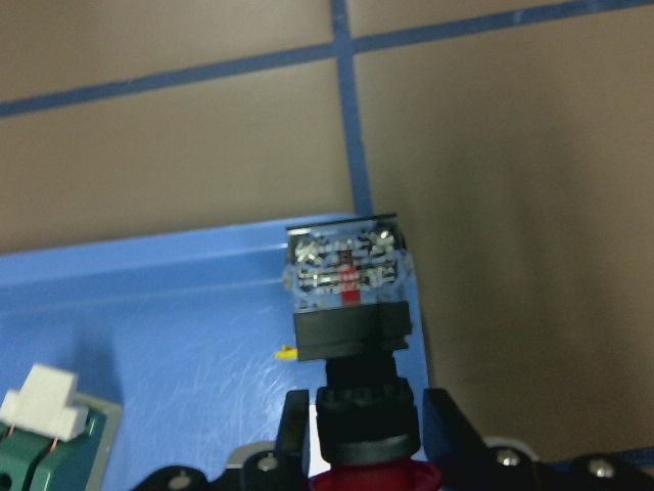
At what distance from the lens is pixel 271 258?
0.235m

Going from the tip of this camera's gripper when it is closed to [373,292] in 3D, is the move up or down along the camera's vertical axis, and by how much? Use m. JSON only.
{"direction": "up", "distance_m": 0.045}

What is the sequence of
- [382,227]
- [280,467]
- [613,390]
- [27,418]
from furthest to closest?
[613,390], [27,418], [382,227], [280,467]

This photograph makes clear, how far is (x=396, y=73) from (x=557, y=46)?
0.090 m

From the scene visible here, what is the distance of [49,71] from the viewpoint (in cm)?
28.0

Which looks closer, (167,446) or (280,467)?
(280,467)

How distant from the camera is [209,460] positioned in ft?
0.790

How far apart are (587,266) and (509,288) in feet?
0.136

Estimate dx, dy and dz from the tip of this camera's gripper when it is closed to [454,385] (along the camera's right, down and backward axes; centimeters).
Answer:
(5.0, 1.2, -7.9)

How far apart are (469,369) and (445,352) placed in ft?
0.048

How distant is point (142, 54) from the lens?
27.8cm

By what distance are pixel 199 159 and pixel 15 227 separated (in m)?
0.111

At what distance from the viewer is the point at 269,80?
10.64 inches

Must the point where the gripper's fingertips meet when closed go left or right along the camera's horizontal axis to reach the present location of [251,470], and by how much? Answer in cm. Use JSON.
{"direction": "left", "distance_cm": 3.0}

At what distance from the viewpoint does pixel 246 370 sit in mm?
247

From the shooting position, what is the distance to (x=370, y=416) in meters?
0.126

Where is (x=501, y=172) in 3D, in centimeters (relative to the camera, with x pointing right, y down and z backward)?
(9.2, -4.0, -25.4)

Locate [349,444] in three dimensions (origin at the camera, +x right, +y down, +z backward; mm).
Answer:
(5, 51, -123)

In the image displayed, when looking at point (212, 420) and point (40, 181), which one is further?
point (40, 181)

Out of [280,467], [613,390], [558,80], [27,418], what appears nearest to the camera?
[280,467]

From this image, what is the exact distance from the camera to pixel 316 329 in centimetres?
13.0

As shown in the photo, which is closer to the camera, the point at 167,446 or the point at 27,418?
the point at 27,418

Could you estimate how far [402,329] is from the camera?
130 mm

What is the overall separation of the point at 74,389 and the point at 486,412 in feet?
0.652

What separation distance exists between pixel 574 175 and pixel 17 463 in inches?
11.76

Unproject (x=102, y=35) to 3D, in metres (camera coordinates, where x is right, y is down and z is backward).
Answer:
(-0.135, -0.126, -0.282)

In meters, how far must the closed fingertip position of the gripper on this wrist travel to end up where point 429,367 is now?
0.090
